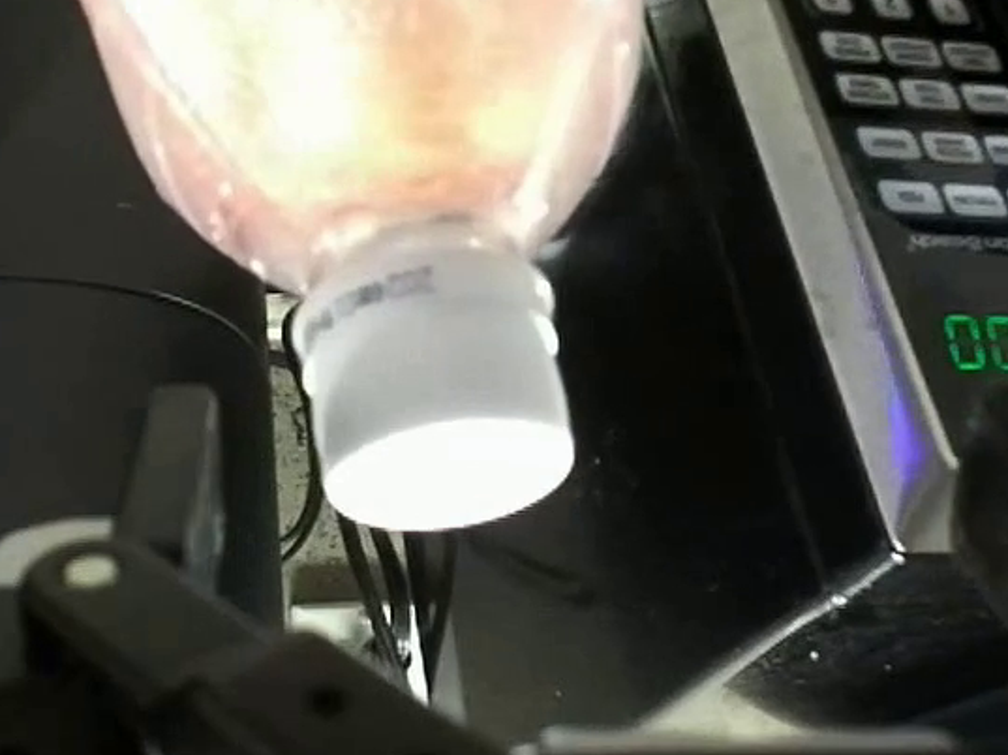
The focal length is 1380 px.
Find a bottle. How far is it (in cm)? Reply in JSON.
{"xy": [357, 21], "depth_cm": 17.2}
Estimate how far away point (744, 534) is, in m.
0.357
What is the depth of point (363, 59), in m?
0.174
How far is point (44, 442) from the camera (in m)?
0.373
